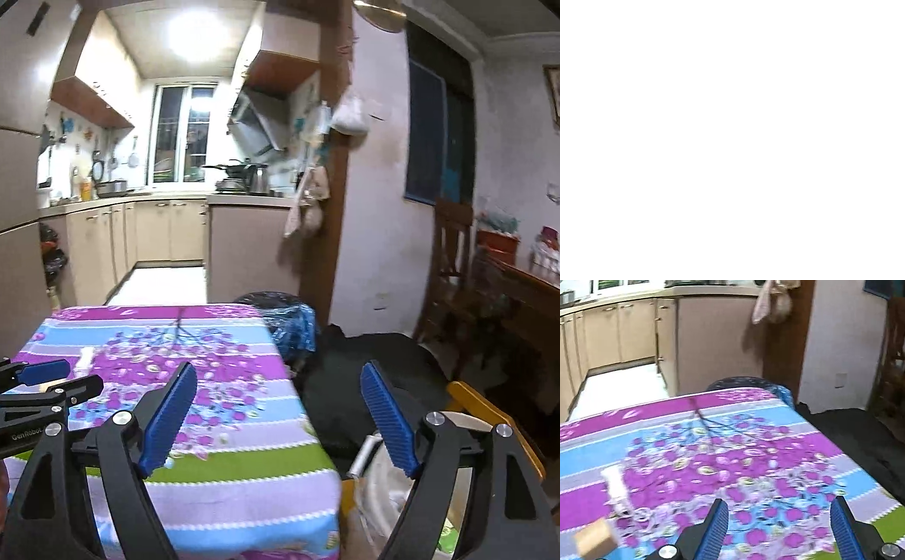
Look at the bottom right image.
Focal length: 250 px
The wrapper at (617, 487) — depth?
A: 3.6 in
B: 21.0 in
C: 6.5 in
D: 11.7 in
Answer: D
What's the distance to the small box at (595, 540) from the camera position?
A: 8.4 in
B: 11.9 in
Answer: A
How far do you reckon the wrapper at (617, 487) is from the small box at (595, 540)?
A: 2.5 in
B: 3.6 in
C: 5.2 in
Answer: B
At what distance from the camera does the spot at pixel (863, 367) appear?
A: 26.1 in
B: 54.1 in
C: 112.2 in
D: 12.6 in
Answer: B
Between the spot at pixel (735, 412) and the spot at pixel (686, 439), which is at greater depth?
A: the spot at pixel (735, 412)
B: the spot at pixel (686, 439)
Answer: A
